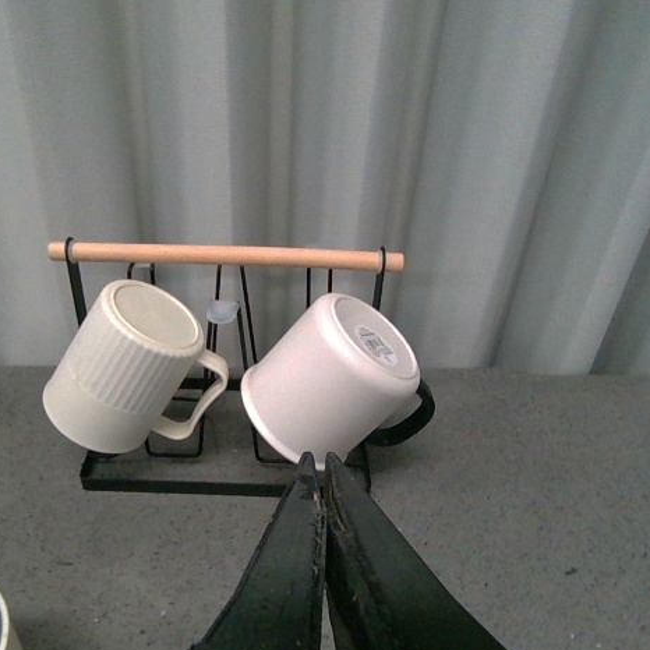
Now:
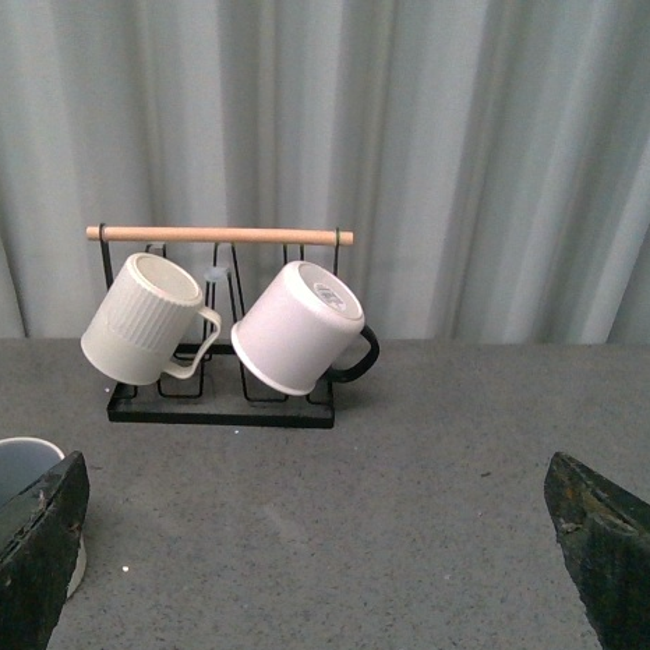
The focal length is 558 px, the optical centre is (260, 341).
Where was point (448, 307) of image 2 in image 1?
[496, 330]
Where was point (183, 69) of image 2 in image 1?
[176, 29]
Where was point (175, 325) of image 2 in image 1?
[166, 381]
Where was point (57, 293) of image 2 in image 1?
[21, 313]
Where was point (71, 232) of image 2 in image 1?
[35, 241]
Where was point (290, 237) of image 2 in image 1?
[320, 260]
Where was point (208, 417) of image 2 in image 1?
[210, 486]
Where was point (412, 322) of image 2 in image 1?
[454, 348]
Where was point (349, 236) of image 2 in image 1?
[398, 259]
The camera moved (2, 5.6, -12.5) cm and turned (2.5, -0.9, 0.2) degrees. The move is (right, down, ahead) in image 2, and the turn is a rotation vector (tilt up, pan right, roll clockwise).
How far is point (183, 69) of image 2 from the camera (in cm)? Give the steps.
Match in image 1: (176, 29)
Lens distortion: small
Corrected for the turn = (176, 29) rotated by (-2.5, 0.9, -0.2) degrees = (186, 61)
Parallax in y = 61 − 69 = -8 px, too small to triangulate
Estimated depth ≈ 55.5 cm
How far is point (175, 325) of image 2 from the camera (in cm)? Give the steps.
Match in image 1: (166, 381)
Lens distortion: small
Corrected for the turn = (166, 381) rotated by (-2.5, 0.9, -0.2) degrees = (175, 406)
Parallax in y = 406 − 325 = 81 px
Pixels from centre = 406 − 341 = 65 px
Depth = (focal length × move down − pixels from centre × move ahead) ÷ parallax = (558 × 5.6 − 65 × (-12.5)) ÷ 81 = (3124.8 − (-812.5)) ÷ 81 = 3937.3 ÷ 81 = 48.6 cm
